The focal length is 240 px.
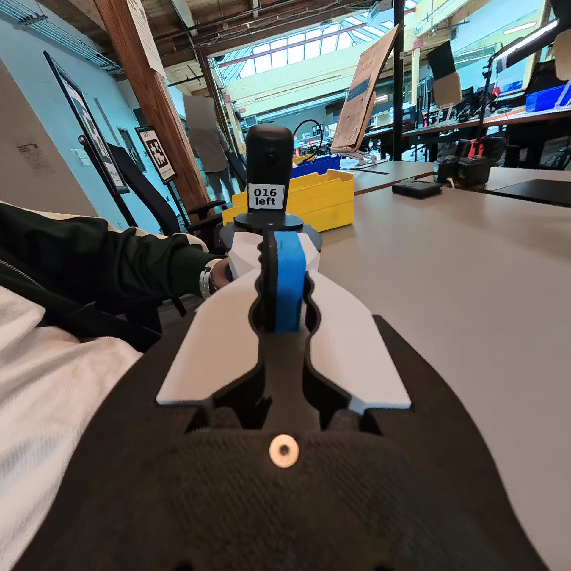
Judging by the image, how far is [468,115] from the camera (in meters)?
1.993

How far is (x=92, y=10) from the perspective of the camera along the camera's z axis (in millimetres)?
3389

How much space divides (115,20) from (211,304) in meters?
2.110

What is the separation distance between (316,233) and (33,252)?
1.243 ft

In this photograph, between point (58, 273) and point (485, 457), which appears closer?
point (485, 457)

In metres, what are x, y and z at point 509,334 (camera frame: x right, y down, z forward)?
(0.195, 0.043, 0.208)

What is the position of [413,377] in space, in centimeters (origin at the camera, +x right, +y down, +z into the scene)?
(3.8, 2.7, 7.1)

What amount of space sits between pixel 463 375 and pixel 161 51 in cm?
678.6

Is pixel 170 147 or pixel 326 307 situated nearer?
pixel 326 307

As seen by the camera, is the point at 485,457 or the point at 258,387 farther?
the point at 258,387

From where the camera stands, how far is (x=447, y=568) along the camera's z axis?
0.122ft

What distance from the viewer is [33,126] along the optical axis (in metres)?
2.897

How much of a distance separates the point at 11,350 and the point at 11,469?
114 millimetres

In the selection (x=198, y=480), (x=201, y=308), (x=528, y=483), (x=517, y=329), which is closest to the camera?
(x=198, y=480)

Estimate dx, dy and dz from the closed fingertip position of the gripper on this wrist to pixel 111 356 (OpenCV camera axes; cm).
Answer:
(-20.0, 8.9, 13.1)

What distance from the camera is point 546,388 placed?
0.165 metres

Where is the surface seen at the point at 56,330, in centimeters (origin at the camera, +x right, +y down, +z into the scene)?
(-27.5, 5.4, 28.7)

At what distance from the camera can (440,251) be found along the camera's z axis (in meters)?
0.352

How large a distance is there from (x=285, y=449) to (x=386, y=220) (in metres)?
0.539

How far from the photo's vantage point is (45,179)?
3.115m

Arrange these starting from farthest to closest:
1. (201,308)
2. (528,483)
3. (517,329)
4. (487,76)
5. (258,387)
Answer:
1. (487,76)
2. (517,329)
3. (528,483)
4. (201,308)
5. (258,387)

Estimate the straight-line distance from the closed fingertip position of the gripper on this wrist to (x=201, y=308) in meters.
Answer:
0.061

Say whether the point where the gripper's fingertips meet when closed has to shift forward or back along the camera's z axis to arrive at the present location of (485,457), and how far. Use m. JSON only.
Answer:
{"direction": "back", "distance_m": 0.092}

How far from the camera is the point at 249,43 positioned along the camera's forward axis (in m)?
4.694

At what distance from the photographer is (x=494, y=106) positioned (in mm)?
2105

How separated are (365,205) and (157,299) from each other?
0.542 metres

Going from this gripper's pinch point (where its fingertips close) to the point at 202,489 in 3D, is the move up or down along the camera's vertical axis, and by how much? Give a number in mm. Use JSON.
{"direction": "down", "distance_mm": 45}
